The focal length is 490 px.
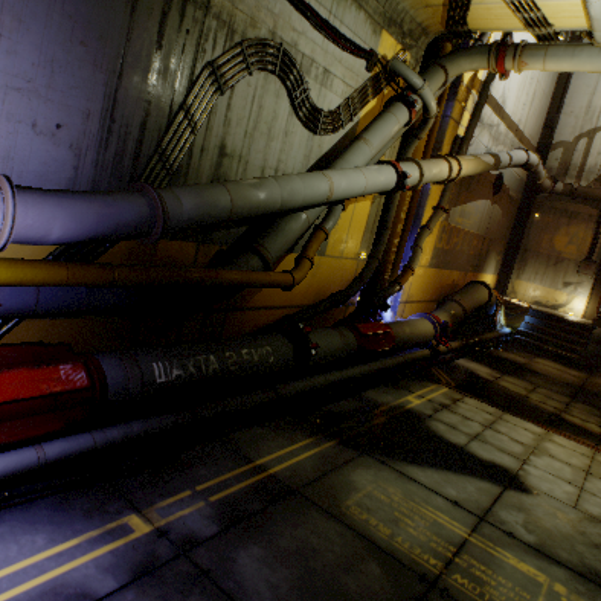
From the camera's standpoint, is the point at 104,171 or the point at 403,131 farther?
the point at 403,131

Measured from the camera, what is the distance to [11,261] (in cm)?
409

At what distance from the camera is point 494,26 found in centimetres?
932

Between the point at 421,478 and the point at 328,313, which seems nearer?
the point at 421,478

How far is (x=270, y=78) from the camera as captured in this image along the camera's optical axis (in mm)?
7114

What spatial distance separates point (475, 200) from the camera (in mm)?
15918

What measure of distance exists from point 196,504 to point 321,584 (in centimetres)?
130

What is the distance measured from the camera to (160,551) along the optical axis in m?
3.93

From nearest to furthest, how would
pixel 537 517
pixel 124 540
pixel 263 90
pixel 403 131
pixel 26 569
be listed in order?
pixel 26 569, pixel 124 540, pixel 537 517, pixel 263 90, pixel 403 131

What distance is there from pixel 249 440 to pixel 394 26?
320 inches

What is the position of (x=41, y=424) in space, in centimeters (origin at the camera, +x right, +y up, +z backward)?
(-233, -110, -445)

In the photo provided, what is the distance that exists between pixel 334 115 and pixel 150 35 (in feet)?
13.1

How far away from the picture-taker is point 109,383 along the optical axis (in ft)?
16.6

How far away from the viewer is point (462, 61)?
9.99 meters

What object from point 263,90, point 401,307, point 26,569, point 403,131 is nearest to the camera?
point 26,569

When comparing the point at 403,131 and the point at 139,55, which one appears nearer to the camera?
the point at 139,55

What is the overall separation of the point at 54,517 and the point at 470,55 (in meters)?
10.7

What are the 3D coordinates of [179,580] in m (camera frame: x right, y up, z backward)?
(-0.89, -2.02, -3.71)

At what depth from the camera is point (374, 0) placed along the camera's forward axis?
334 inches

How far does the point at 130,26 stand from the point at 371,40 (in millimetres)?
5143

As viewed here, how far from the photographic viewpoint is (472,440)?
7.72m

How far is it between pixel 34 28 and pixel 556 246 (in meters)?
20.0

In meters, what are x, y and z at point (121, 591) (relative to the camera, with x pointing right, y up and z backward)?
(-1.23, -1.98, -3.49)
